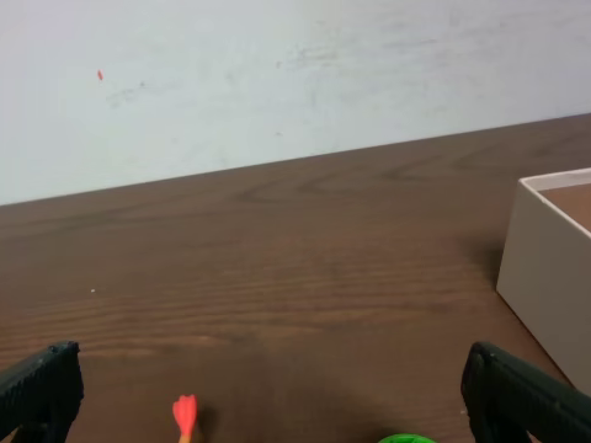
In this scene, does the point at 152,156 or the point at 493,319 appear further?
the point at 152,156

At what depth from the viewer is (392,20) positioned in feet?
1.70

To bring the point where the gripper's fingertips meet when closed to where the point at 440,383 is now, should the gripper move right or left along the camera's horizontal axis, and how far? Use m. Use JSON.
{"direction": "right", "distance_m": 0.104}

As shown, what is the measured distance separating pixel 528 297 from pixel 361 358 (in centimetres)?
12.7

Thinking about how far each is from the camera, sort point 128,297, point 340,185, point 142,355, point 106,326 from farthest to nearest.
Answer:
point 340,185, point 128,297, point 106,326, point 142,355

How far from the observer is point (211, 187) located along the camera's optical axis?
55.8 centimetres

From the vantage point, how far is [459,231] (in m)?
0.41

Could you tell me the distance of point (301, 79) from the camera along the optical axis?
54.2 centimetres

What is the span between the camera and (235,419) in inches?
10.28

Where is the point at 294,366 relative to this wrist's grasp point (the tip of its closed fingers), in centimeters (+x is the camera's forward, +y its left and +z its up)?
(19.8, -0.7, -7.2)

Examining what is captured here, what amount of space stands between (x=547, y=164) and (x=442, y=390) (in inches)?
14.54

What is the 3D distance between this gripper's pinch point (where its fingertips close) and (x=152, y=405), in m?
0.22

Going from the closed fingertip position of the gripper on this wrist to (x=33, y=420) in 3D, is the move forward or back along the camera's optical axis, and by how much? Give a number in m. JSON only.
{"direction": "back", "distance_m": 0.017}

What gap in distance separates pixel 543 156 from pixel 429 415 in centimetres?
41.4

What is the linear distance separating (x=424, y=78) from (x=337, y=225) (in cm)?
26.9

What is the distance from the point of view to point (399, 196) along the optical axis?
48.3 centimetres

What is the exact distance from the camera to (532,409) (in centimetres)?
7.7

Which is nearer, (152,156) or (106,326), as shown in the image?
(106,326)

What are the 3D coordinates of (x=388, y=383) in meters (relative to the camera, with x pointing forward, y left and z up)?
(0.275, -0.062, -0.110)

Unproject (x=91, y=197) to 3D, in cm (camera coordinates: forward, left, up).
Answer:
(57.5, 30.5, 3.6)

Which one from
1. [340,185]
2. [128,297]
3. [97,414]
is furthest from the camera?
[340,185]

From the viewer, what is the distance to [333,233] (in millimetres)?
432

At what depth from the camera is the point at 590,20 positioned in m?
0.55

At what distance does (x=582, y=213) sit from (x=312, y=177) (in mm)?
313

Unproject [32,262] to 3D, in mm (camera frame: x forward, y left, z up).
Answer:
(443, 308, -48)

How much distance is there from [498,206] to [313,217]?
19.8cm

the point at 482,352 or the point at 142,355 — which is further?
the point at 142,355
